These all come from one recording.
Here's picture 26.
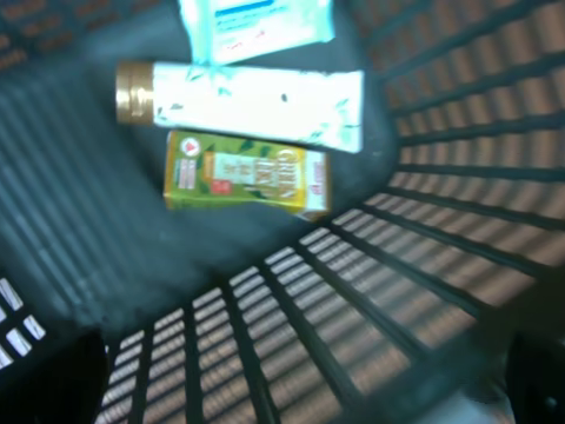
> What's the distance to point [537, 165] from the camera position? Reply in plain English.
23.9 centimetres.
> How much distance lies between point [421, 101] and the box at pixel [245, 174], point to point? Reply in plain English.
Looks like 17.3 centimetres.
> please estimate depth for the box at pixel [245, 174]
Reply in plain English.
I'd estimate 31.6 centimetres.
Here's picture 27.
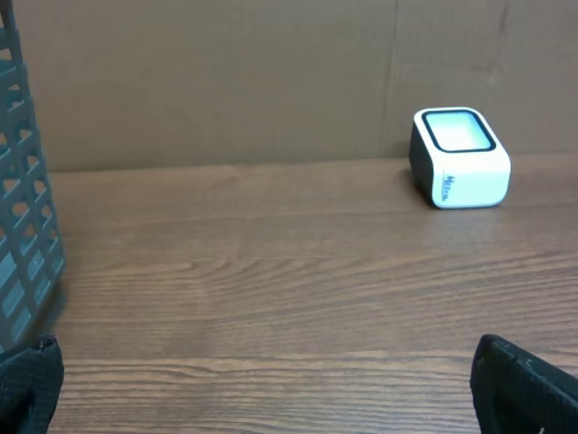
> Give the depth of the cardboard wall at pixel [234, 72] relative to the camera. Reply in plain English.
56.3 centimetres, roughly.
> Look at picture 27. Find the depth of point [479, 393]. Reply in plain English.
About 8.6 centimetres from the camera.
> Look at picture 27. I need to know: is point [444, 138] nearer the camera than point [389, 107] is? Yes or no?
yes
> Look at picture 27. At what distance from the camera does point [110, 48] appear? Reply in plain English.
I'd say 54.2 centimetres.
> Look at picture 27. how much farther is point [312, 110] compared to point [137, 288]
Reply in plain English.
Just about 22.6 centimetres.
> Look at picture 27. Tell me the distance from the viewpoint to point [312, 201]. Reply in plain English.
It's about 50.9 centimetres away.
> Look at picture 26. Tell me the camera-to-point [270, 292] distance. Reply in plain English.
About 29.4 centimetres.
